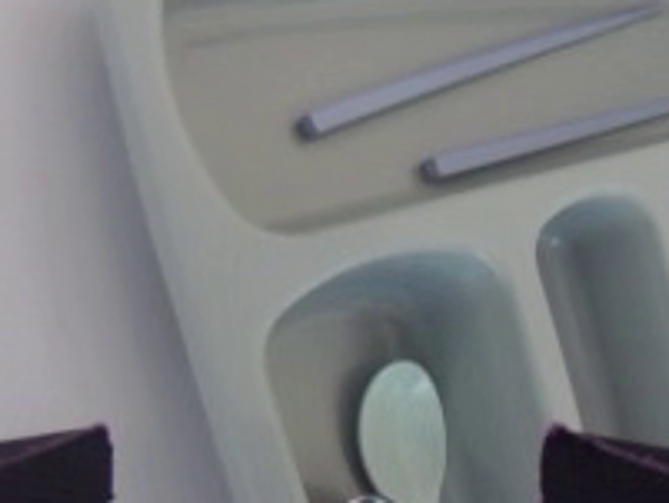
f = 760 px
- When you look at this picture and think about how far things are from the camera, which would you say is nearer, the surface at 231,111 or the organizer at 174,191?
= organizer at 174,191
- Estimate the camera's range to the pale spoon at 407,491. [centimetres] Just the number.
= 17.8
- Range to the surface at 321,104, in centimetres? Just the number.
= 19.5
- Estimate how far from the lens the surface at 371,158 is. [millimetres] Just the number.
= 199
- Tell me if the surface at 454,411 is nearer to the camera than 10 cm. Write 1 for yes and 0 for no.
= 0
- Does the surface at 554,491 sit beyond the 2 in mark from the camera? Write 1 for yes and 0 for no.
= 1
